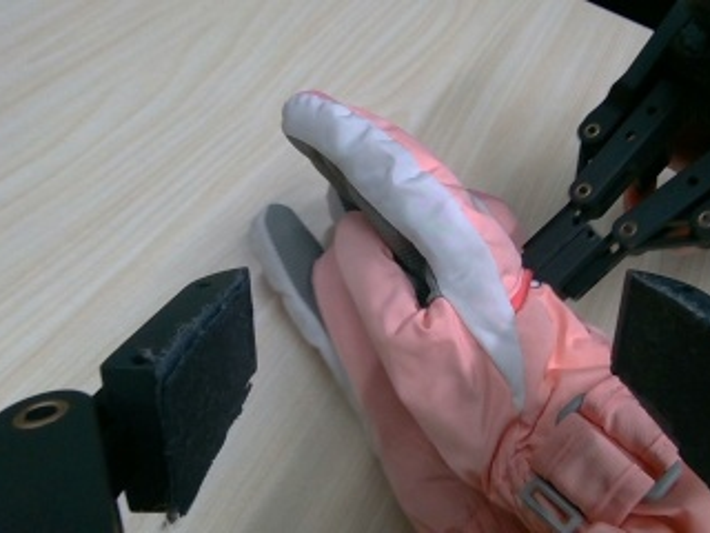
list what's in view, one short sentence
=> Pink, white and grey gloves or mittens, a pale wood-grain surface, dark gripper jaws and a black jointed mechanism.
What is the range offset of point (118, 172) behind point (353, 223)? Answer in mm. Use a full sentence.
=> Relative to point (353, 223), point (118, 172) is further back by 72 mm.
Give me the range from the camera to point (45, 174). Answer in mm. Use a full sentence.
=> The distance between the lens and point (45, 174) is 239 mm.
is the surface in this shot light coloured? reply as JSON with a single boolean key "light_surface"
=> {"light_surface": true}
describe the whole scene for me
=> Pink padded gloves or mittens with white and grey parts lie on a pale wood-grain surface, with a strap and buckle near the cuff. Dark gripper jaws frame the view at the lower left and right. Another black jointed mechanism reaches in from the upper right and touches or sits right behind the gloves.
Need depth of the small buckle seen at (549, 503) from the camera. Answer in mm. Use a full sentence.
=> The range from the camera to the small buckle seen at (549, 503) is 126 mm.
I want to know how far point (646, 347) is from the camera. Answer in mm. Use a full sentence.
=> Point (646, 347) sits 82 mm from the camera.
